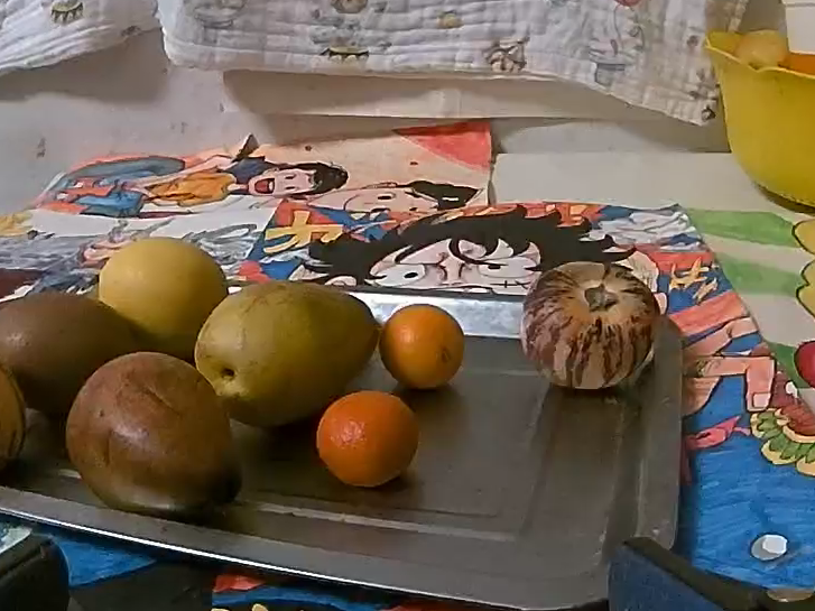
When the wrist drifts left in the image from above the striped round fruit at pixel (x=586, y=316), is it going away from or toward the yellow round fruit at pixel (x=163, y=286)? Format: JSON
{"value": "toward"}

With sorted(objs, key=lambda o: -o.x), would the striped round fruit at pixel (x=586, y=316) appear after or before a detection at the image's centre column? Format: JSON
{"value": "before"}

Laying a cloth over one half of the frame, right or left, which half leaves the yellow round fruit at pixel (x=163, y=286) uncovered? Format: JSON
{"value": "right"}

